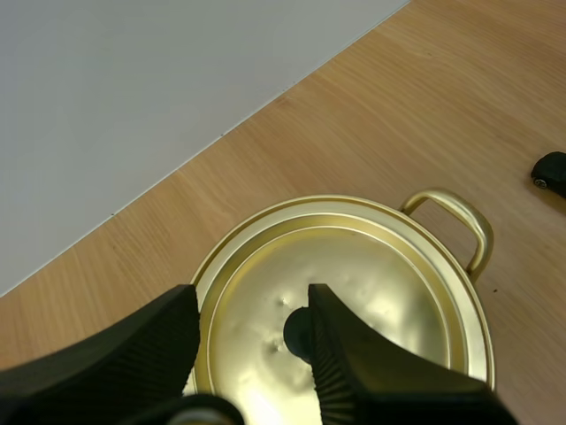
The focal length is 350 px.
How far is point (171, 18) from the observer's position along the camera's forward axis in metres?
0.251

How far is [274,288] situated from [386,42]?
0.973 ft

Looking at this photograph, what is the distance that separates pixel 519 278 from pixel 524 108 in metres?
0.152

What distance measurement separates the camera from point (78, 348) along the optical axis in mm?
74

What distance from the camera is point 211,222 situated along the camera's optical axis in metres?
0.320

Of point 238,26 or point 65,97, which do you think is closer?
point 65,97

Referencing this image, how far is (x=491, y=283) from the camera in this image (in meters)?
0.243

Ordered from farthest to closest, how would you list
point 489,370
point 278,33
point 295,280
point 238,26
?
point 278,33 → point 238,26 → point 295,280 → point 489,370

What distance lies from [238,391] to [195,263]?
0.141 m

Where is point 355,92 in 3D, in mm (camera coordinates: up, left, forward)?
(120, -66, 345)

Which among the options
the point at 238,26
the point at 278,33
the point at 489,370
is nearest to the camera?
the point at 489,370

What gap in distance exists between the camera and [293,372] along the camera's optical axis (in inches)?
7.10

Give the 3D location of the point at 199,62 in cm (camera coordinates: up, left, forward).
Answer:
(12.6, 7.6, 28.9)

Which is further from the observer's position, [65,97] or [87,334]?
[87,334]

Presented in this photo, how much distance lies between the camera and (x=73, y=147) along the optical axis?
275mm

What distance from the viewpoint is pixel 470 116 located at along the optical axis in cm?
30.3

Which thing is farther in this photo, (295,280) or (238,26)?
(238,26)

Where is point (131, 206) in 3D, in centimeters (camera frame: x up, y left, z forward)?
(0.5, 16.1, 35.0)

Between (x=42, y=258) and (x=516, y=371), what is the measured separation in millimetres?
409

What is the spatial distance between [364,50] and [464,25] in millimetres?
102

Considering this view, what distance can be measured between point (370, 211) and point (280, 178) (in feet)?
0.431

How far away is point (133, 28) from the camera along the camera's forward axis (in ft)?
0.791

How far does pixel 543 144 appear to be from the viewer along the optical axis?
0.904 feet
